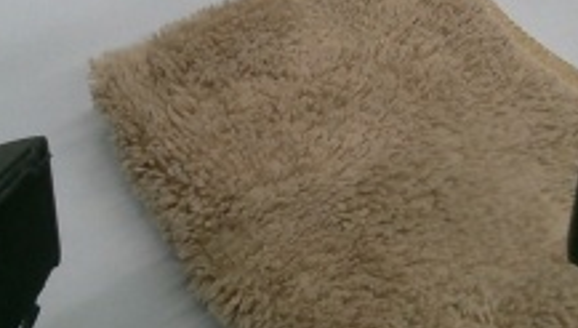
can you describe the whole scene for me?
a fluffy tan cloth is lying on a pale, plain surface and takes up most of the view. dark gripper parts poke in at the left and right edges. nothing else is around.
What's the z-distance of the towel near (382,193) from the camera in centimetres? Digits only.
14.6
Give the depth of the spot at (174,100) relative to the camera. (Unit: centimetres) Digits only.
14.7
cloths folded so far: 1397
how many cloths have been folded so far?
1397 cloths
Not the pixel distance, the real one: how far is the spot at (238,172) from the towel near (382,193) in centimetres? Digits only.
3.6
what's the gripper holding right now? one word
nothing
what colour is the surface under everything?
white or light grey
